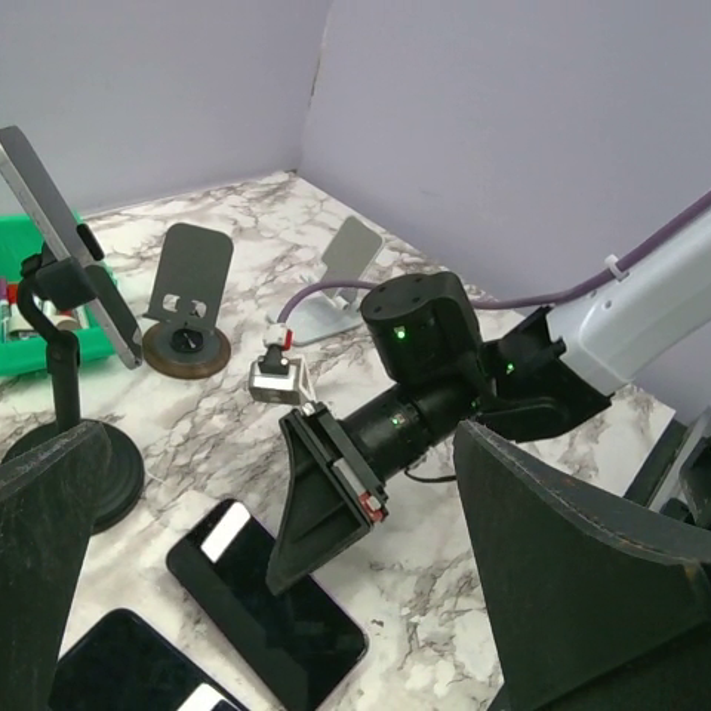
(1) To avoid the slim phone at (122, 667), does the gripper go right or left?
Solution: right
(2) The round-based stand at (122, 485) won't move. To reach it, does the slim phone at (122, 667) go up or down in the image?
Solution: up
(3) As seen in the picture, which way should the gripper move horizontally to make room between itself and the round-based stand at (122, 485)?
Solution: right
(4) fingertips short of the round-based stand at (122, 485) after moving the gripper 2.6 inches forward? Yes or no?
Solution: yes
